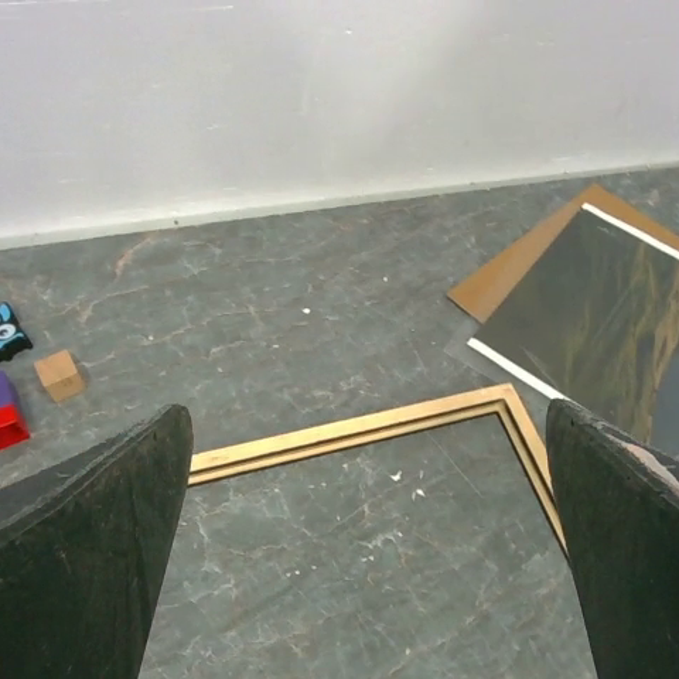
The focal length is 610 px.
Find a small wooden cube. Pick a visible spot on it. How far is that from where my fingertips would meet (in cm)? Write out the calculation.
Where the fingertips would meet: pixel (366, 417), depth ≈ 14.9 cm
Small wooden cube: pixel (58, 374), depth ≈ 53.8 cm
Ahead = object depth - fingertip depth = 53.8 - 14.9 = 38.9 cm
Right of the fingertips ≈ -27.8 cm
Down from the fingertips ≈ 1.1 cm
Straight-line distance = √(ahead² + right² + down²) = √(38.9² + (-27.8)² + 1.1²) = 47.8 cm
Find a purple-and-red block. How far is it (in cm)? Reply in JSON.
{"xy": [0, 427], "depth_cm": 49.9}
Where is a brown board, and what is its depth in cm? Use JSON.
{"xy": [478, 293], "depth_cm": 67.2}
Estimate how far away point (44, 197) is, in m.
0.651
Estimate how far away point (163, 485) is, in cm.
12.8
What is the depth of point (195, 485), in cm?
51.9
